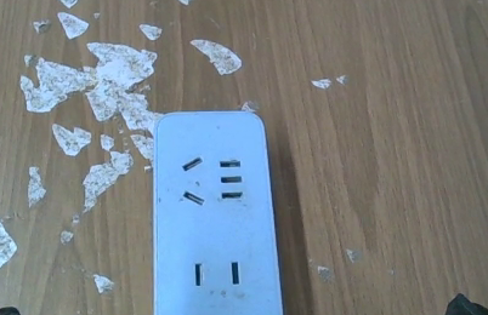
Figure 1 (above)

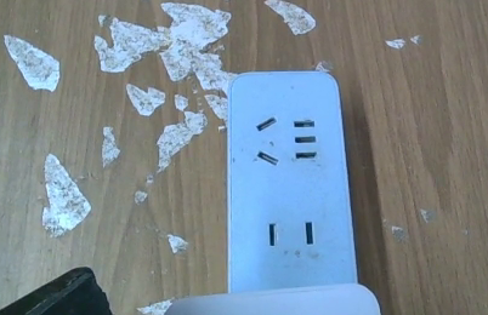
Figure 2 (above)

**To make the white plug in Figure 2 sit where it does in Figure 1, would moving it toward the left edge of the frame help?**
Yes.

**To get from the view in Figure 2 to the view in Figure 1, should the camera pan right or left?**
Right.

